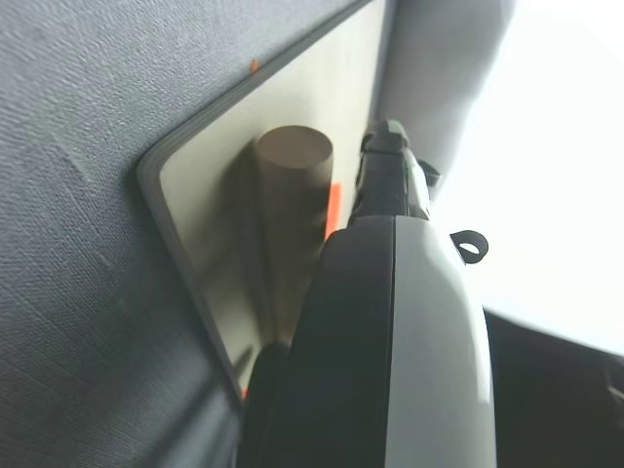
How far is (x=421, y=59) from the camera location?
30.6cm

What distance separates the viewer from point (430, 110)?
0.339 meters

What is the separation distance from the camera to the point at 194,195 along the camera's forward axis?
0.284 feet

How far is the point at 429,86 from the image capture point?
321 millimetres

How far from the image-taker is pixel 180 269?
0.096 m
